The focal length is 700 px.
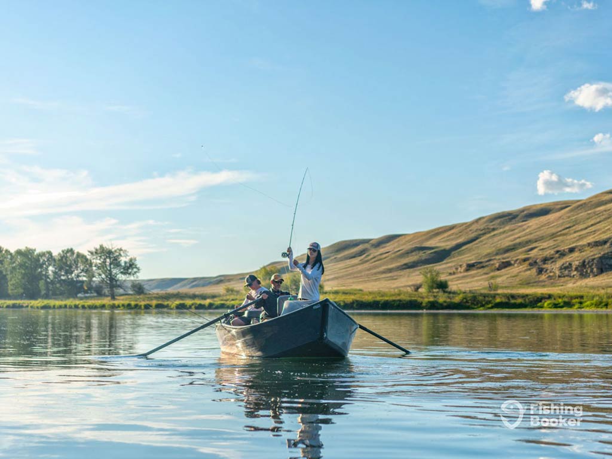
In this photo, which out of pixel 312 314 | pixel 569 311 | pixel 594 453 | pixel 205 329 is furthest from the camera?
pixel 569 311

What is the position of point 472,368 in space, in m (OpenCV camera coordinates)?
(3.65, 3.04, 15.28)

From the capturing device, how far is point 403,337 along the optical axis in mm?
28578

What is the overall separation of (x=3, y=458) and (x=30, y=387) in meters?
5.86

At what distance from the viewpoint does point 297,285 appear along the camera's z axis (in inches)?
3098

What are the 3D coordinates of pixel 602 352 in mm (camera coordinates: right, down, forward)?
(8275, 3442, 19453)

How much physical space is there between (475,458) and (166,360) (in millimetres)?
12984

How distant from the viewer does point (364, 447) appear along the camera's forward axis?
752 centimetres

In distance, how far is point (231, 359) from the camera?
1877cm

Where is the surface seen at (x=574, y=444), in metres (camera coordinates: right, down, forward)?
(2.85, 2.29, 7.41)

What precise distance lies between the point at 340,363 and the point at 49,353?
9.58 meters

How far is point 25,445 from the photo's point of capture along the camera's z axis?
7.68 meters

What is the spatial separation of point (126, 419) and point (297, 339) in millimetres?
7798

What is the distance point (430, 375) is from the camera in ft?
45.8

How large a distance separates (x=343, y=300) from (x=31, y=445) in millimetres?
72034

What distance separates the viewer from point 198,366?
16969mm

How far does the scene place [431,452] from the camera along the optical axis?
7.32m

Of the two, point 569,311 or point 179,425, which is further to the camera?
point 569,311

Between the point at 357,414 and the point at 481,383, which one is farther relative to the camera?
the point at 481,383

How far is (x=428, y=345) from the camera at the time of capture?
23.4 metres

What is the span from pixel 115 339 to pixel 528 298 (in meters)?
60.4

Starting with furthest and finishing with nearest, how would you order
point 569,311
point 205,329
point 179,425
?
point 569,311
point 205,329
point 179,425

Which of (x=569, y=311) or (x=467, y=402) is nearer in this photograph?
(x=467, y=402)
